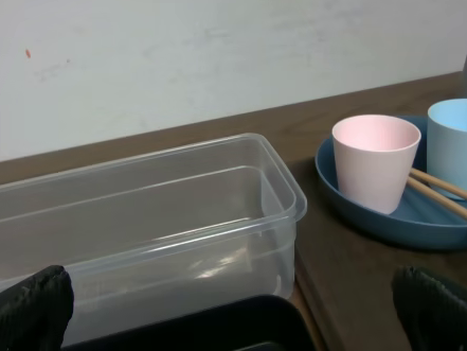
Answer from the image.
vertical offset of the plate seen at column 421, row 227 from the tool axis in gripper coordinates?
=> It's 9.5 cm down in the gripper's frame.
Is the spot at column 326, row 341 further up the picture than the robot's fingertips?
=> No.
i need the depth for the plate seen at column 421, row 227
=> Around 27.2 cm.
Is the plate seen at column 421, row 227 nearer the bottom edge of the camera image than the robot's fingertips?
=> No.
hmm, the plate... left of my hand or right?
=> My answer: right.
